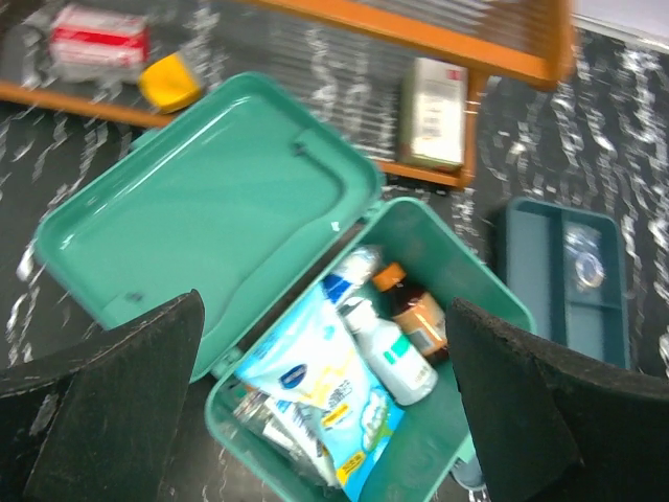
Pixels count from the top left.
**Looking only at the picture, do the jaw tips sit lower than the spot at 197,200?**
yes

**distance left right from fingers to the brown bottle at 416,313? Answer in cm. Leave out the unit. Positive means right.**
8.3

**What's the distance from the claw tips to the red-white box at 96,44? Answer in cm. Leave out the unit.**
35.6

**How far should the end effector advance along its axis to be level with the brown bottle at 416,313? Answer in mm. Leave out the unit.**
119

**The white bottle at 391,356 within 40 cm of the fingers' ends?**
yes

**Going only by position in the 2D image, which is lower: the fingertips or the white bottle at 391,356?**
the white bottle at 391,356

